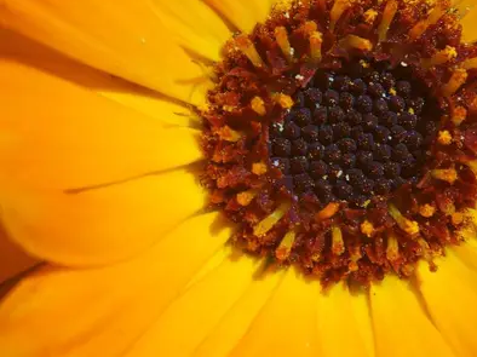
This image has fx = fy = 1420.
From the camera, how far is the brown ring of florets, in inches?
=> Approx. 3 in
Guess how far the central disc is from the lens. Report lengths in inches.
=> Approx. 3 in
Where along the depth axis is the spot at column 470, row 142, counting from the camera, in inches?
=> Approx. 3 in
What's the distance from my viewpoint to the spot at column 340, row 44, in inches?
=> Approx. 3 in
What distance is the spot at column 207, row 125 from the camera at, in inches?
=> Approx. 3 in
